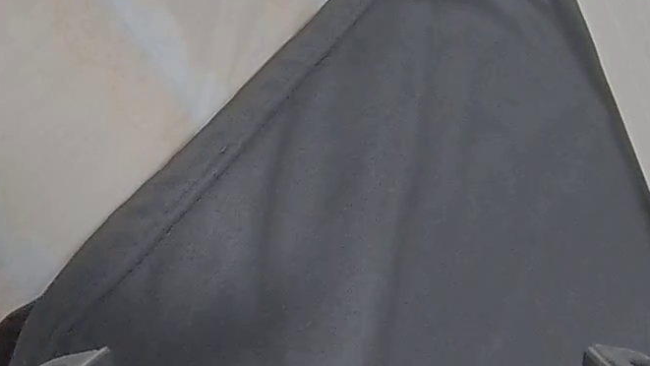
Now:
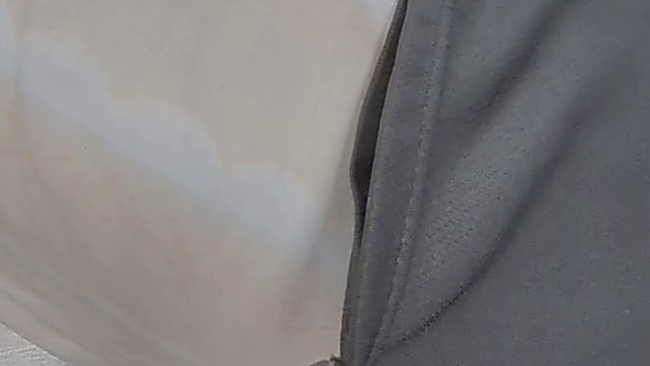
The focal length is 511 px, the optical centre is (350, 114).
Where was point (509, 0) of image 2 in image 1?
[338, 142]
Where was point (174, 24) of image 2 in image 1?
[5, 93]
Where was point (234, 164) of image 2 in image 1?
[13, 227]
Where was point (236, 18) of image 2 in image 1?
[61, 102]
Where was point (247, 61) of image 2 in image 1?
[55, 144]
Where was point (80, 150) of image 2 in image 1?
out of view
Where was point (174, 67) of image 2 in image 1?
out of view
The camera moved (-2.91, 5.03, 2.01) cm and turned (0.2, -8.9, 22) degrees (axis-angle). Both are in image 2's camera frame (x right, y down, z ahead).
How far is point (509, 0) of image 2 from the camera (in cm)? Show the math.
Same point in image 1: (338, 142)
Lens distortion: too large to triangulate
Depth by eye: about 18.6 cm
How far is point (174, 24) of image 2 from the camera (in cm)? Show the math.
Same point in image 1: (5, 93)
Lens distortion: too large to triangulate
Depth by eye: about 12.2 cm
